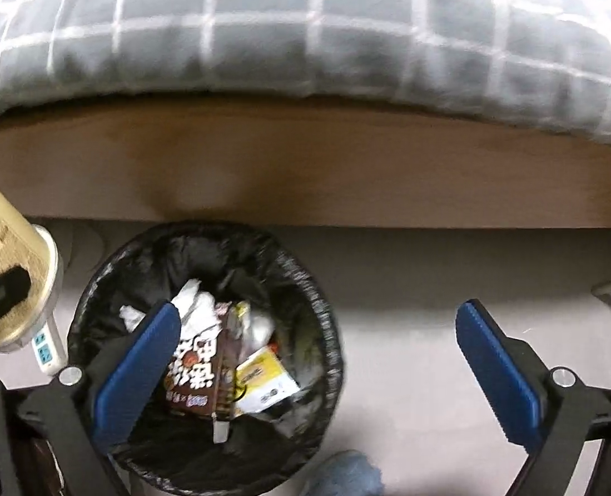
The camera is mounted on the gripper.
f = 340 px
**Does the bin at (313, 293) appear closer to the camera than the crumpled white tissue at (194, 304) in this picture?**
Yes.

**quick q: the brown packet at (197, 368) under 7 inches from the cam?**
No.

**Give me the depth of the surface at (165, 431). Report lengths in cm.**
33.4 centimetres.

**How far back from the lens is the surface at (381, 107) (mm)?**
191 millimetres.

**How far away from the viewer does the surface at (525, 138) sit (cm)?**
20.1 centimetres.

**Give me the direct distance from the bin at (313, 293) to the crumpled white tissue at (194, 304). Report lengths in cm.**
19.8 centimetres.

